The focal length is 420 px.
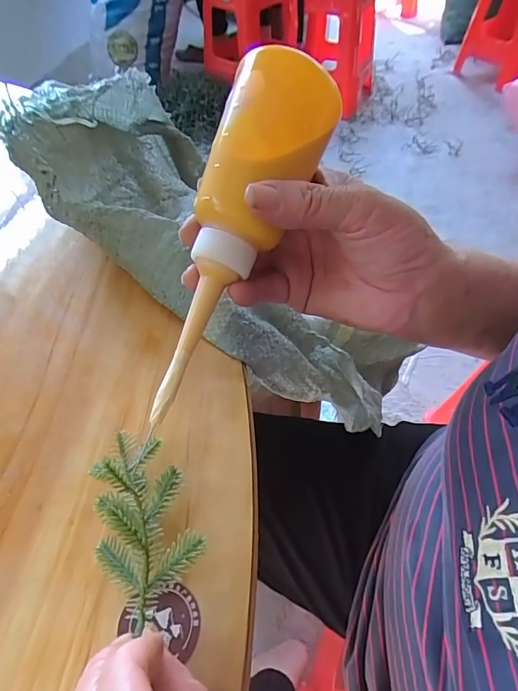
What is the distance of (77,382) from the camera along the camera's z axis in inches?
9.90

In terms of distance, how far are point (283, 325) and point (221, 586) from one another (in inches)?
6.44

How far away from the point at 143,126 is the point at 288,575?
456 mm

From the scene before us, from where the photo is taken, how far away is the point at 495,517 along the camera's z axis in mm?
170

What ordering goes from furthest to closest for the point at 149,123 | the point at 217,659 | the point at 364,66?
the point at 364,66 → the point at 149,123 → the point at 217,659

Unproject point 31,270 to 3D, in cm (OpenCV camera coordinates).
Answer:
(-17.0, -5.6, 31.1)

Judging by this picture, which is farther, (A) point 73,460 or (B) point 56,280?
(B) point 56,280

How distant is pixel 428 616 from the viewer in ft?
0.664

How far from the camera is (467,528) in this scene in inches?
7.20

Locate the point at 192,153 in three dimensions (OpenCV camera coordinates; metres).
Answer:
(-0.078, -0.227, 0.491)

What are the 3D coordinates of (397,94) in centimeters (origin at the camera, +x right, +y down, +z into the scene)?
(72.8, -131.4, 217.7)

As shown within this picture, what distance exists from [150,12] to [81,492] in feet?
8.581

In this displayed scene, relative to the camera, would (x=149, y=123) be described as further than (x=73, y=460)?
Yes

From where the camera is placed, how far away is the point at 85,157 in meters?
0.367

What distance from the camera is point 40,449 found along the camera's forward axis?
0.739 ft

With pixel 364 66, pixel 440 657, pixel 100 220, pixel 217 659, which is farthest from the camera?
pixel 364 66

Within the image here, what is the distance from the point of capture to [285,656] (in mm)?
713

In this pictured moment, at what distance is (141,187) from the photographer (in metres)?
0.367

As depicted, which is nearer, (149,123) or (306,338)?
(306,338)

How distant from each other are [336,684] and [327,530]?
41.1 cm

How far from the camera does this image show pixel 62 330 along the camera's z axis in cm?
27.6

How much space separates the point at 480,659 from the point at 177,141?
1.643ft

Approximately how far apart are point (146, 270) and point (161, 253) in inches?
0.62
